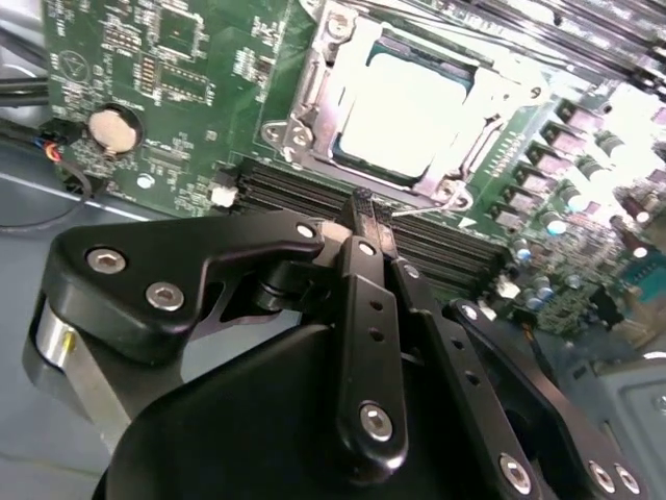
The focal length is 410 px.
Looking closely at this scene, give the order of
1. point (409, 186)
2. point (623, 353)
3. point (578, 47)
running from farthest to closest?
point (623, 353)
point (409, 186)
point (578, 47)

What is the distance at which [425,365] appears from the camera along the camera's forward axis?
9.0cm

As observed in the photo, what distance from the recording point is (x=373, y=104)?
163 mm

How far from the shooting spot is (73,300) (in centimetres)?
6.6

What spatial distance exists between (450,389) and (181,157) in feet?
0.531

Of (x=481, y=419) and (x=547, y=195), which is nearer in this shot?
(x=481, y=419)

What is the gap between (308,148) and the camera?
0.179 m

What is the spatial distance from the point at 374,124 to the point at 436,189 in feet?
0.143

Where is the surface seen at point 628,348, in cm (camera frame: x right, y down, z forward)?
(15.7, 5.3, 21.5)

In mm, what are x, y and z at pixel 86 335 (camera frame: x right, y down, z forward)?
(-41, 15, 69)

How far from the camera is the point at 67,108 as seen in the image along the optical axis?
0.180 m

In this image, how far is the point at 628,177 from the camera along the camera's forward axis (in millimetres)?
184

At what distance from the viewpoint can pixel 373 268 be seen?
0.110 m

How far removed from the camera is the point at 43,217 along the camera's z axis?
0.187 metres

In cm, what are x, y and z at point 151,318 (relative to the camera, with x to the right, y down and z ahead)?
(-2.9, 1.1, 6.6)

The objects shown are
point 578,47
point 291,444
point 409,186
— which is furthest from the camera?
point 409,186

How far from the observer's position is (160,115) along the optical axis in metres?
0.179

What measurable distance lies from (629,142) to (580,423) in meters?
0.139

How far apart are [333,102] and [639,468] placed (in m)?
0.195

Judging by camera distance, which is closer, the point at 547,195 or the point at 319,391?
the point at 319,391

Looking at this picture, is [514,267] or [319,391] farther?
[514,267]

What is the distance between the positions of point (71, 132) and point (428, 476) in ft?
0.633

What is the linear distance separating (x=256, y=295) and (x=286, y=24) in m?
0.107
